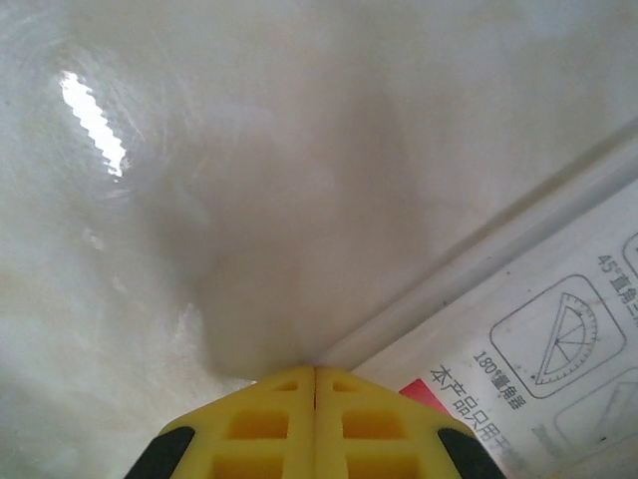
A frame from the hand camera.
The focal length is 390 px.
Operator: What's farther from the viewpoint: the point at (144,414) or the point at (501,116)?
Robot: The point at (144,414)
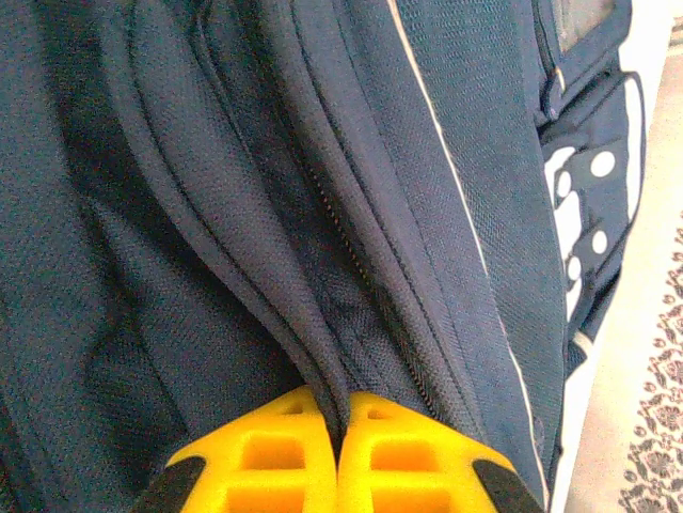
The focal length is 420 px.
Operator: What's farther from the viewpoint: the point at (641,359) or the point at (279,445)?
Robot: The point at (641,359)
